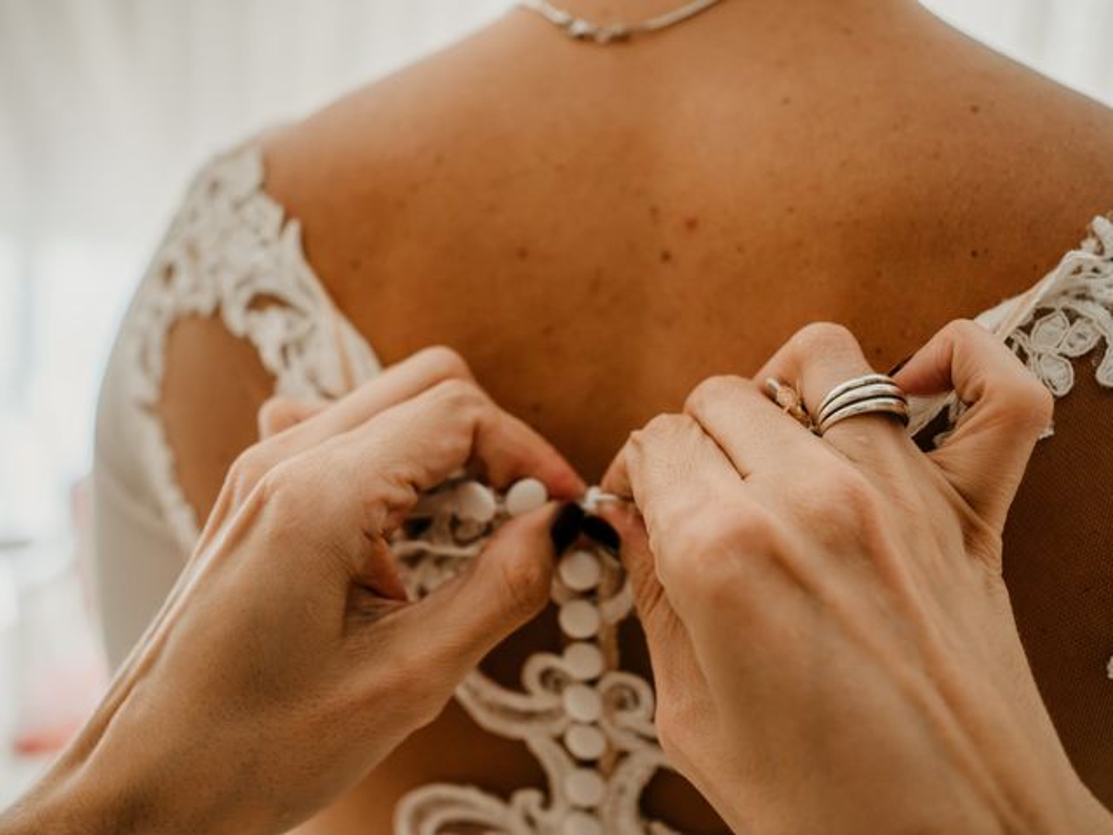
Input: I need the length of the stacked silver ring at x=861, y=400. Reply in plain English.
Output: Based on the photo, the length of the stacked silver ring at x=861, y=400 is estimated at 2.0 centimetres.
